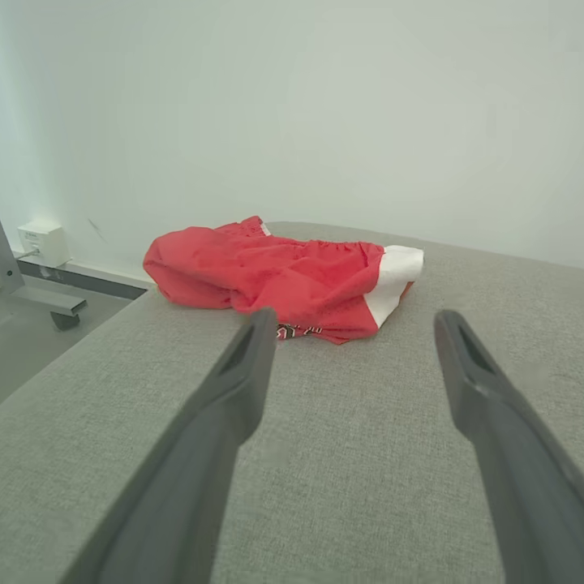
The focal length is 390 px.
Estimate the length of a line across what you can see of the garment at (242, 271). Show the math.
Actual size ≈ 22.9 cm
Endpoints: (148, 253), (398, 303)
Size in the image = √((398 − 148)² + (303 − 253)²) = 255 px
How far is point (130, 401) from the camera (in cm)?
25.9
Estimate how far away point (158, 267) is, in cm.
34.9
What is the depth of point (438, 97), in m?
0.590
